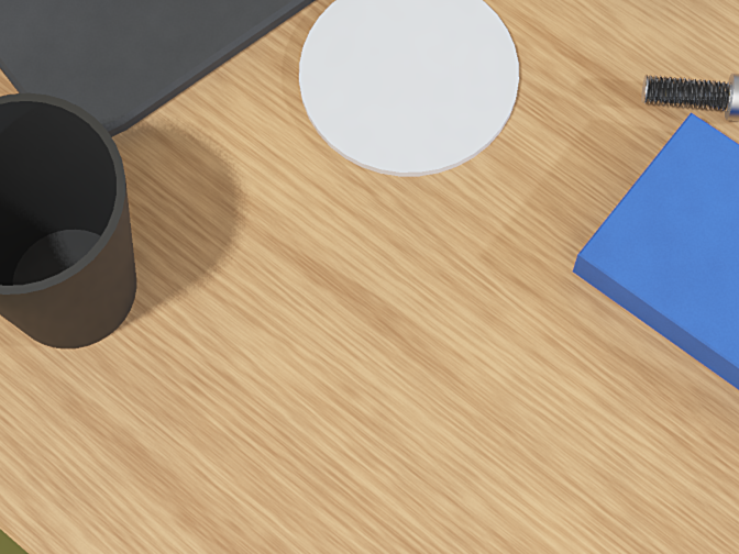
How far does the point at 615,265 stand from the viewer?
59.8 centimetres

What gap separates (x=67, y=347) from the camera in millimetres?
609

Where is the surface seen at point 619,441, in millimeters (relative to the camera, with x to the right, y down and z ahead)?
(93, 61, 596)

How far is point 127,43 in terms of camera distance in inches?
25.37

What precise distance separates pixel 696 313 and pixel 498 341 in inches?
2.94

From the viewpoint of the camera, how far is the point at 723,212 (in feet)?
1.982

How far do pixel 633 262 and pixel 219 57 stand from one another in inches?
7.31

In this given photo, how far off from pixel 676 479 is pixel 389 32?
213 mm

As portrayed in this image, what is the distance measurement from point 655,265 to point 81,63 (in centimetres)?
24.2

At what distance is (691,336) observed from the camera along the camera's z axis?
59.1 centimetres

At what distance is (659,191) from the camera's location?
1.993 ft

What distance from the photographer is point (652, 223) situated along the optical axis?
1.978 ft

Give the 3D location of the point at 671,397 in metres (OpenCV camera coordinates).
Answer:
(0.113, 0.045, 0.602)

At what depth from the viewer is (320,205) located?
63.0cm

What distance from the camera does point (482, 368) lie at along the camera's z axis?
60.6cm

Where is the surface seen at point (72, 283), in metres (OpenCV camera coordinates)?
(-0.099, 0.002, 0.526)
